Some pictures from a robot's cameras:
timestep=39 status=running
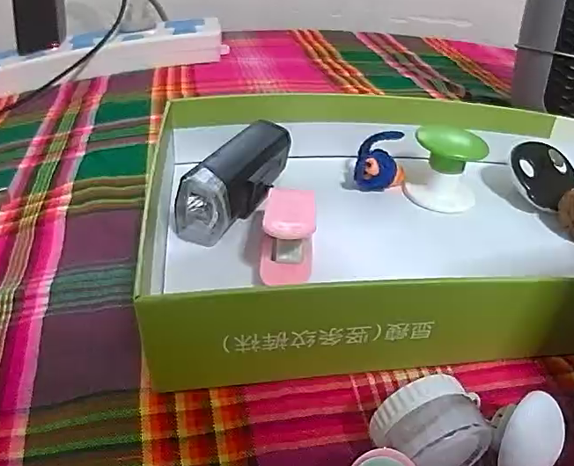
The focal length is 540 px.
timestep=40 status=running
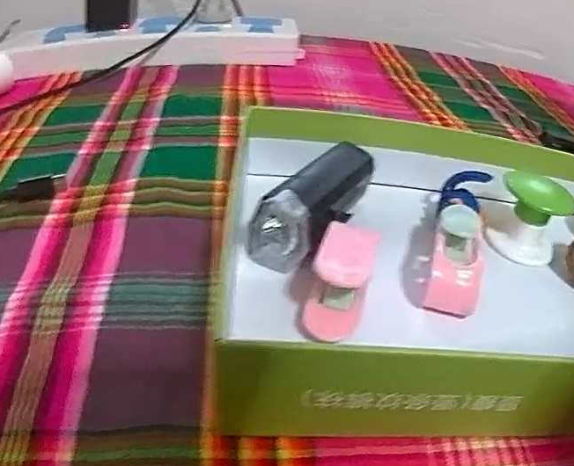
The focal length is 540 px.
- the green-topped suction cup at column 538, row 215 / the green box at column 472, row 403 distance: 109 millimeters
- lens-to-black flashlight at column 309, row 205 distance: 185 millimeters
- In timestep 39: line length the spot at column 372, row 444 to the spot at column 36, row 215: 185 millimeters
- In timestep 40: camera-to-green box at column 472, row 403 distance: 128 millimeters
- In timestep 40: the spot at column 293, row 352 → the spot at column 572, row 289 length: 148 millimeters
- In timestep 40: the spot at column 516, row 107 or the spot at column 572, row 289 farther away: The spot at column 516, row 107
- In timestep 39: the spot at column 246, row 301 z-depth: 132 millimeters
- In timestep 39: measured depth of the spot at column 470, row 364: 158 millimeters
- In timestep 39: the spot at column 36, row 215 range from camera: 232 millimeters
